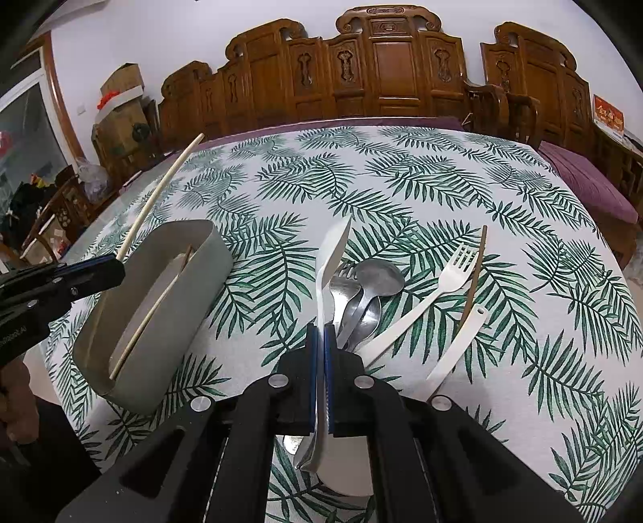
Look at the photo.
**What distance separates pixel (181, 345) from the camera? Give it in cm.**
19.4 centimeters

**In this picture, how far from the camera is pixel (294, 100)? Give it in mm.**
1114 millimeters

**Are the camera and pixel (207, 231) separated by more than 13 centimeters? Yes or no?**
yes

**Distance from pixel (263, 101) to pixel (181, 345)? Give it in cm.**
144.0 centimeters

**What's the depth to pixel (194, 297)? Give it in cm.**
21.0 centimeters

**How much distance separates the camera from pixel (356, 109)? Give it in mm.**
1044 millimeters

